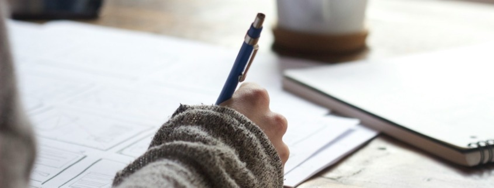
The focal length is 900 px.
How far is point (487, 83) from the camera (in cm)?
90.9
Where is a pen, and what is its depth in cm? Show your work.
Position in the image: (242, 60)
Edges: (218, 104), (263, 14)
Apparent size = sqrt((263 - 218)^2 + (104 - 14)^2) = 101 px
Real size ≈ 8.1 cm
Distance = focal length * real size / apparent size = 900 * 8.1 / 101 = 72.2 cm
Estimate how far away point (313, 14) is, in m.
1.080
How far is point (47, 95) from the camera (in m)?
0.939
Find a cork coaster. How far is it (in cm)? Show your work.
Position in the image: (318, 43)
Edges: (275, 40), (365, 44)
Apparent size = sqrt((365 - 275)^2 + (44 - 40)^2) = 90 px
Real size ≈ 11.1 cm
Distance = focal length * real size / apparent size = 900 * 11.1 / 90 = 111.0 cm
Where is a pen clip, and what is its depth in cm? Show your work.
Position in the image: (248, 64)
Edges: (240, 81), (257, 44)
Apparent size = sqrt((257 - 240)^2 + (81 - 44)^2) = 41 px
Real size ≈ 3.3 cm
Distance = focal length * real size / apparent size = 900 * 3.3 / 41 = 72.4 cm
